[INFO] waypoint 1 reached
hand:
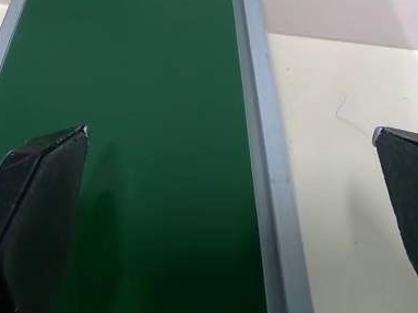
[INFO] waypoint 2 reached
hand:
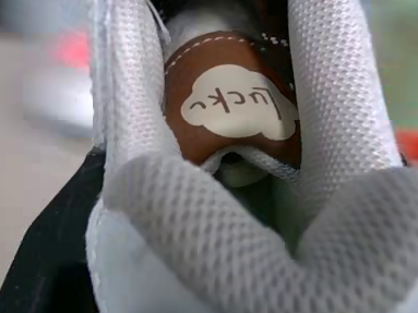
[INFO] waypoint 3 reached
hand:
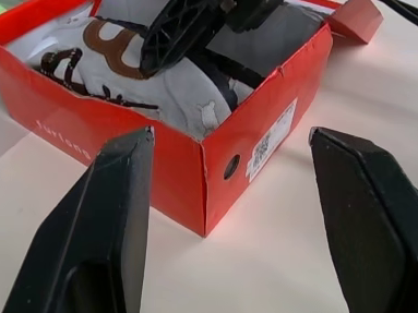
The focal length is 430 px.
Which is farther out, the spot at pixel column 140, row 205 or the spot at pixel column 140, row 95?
the spot at pixel column 140, row 95

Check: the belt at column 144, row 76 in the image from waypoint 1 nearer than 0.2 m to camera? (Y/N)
Y

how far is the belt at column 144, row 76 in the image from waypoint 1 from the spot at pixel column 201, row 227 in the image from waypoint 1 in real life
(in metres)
0.05 m

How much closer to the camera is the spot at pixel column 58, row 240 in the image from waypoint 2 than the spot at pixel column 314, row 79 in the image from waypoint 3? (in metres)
0.24 m

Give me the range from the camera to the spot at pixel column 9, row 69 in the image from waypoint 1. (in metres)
0.13 m

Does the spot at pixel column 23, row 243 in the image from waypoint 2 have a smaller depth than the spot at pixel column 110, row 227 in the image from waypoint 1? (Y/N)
Y

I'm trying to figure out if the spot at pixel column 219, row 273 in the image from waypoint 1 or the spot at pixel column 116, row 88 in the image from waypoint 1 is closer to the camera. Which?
the spot at pixel column 219, row 273 in the image from waypoint 1

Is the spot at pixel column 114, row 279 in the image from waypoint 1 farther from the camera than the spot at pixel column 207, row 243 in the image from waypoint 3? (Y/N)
N

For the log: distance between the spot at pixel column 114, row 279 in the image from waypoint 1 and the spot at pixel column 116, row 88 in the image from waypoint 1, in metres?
0.06 m

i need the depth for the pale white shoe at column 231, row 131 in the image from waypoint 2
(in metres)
0.08 m

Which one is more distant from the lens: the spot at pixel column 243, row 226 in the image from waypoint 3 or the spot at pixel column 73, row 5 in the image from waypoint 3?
the spot at pixel column 73, row 5 in the image from waypoint 3

